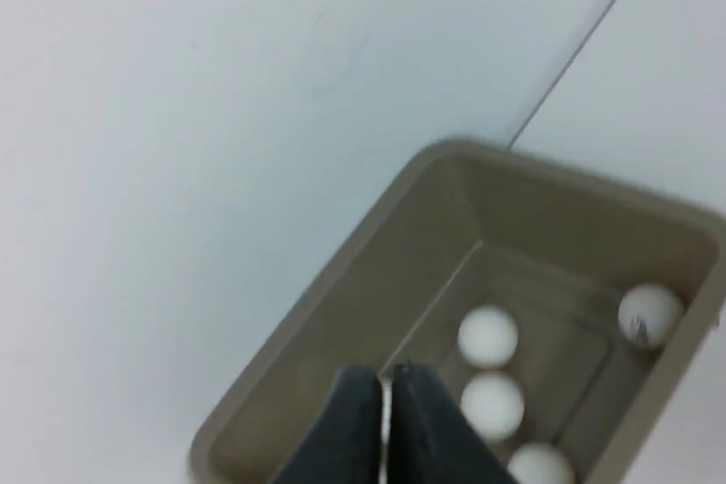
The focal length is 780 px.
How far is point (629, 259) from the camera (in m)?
0.518
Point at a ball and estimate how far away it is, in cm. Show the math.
Location: (489, 331)
Edges: (487, 305), (487, 368)
Apparent size = 368 - 305 = 63 px
Physical size ≈ 4.2 cm
Distance = focal length * physical size / apparent size = 780 * 4.2 / 63 = 52.0 cm
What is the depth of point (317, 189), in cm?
48.7
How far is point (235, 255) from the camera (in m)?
0.448
